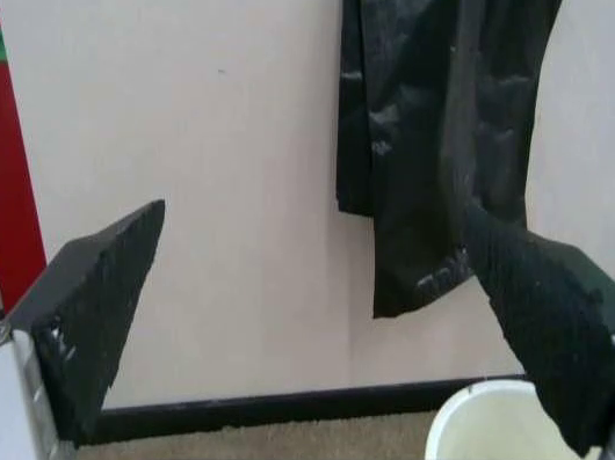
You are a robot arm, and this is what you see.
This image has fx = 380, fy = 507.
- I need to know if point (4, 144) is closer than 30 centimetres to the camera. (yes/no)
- No
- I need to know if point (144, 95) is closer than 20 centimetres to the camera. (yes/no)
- No
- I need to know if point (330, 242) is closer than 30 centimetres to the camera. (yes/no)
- No
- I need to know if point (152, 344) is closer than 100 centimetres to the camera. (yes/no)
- Yes
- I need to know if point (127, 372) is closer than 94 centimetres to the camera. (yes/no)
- Yes
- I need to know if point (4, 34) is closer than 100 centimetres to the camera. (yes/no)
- Yes
